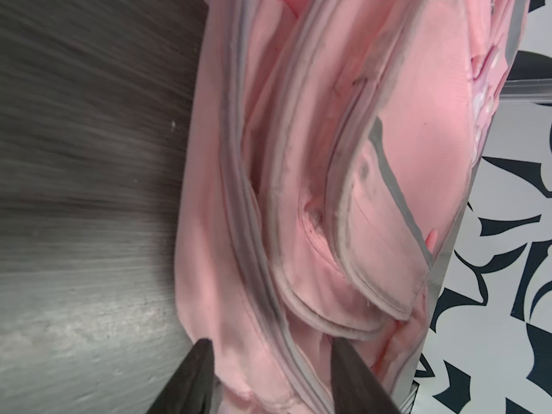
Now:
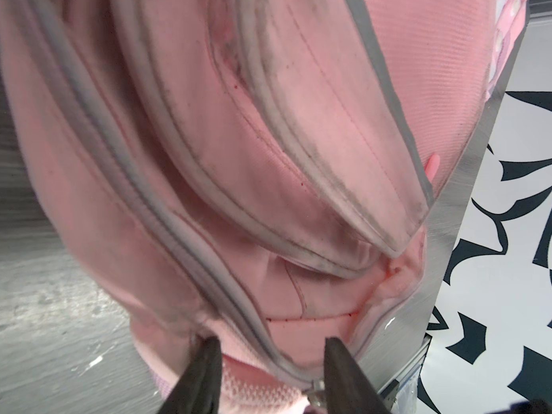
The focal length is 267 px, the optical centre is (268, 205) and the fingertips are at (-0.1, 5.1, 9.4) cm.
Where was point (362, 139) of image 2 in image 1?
[389, 249]
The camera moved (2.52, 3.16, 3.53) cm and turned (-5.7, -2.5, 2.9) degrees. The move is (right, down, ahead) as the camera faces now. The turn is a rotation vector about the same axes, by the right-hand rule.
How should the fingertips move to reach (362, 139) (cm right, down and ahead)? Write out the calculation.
In image 1: (389, 249)
Lens distortion: small, but non-square pixels can throw off triangulation
Depth by eye: about 10.8 cm
Right of the camera: about 3.8 cm
Down from the camera: about -2.5 cm
From the fingertips = (right, down, depth) - fingertips = (3.8, -2.5, 10.8) - (-0.1, 5.1, 9.4) = (3.9, -7.6, 1.4) cm
Would closing now pinch that exact spot? no
